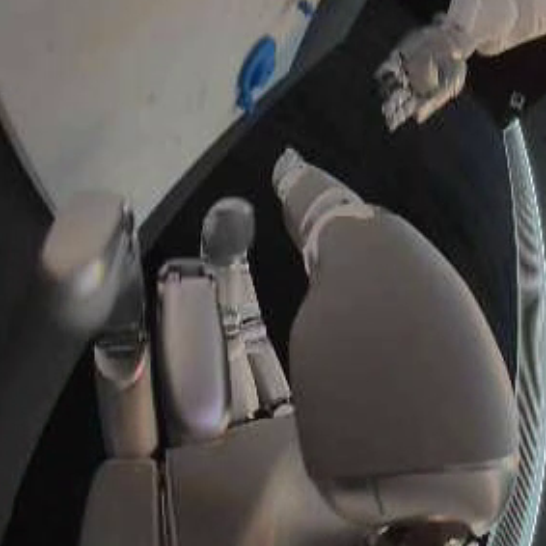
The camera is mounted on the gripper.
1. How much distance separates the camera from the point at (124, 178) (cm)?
Approximately 18.4cm
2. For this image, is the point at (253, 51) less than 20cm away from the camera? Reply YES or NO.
NO
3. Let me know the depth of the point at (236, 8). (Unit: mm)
Approximately 168mm
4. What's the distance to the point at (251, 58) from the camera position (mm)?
Approximately 244mm
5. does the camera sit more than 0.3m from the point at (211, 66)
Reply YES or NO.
NO
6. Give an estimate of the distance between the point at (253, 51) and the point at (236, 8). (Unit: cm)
Approximately 7.8cm
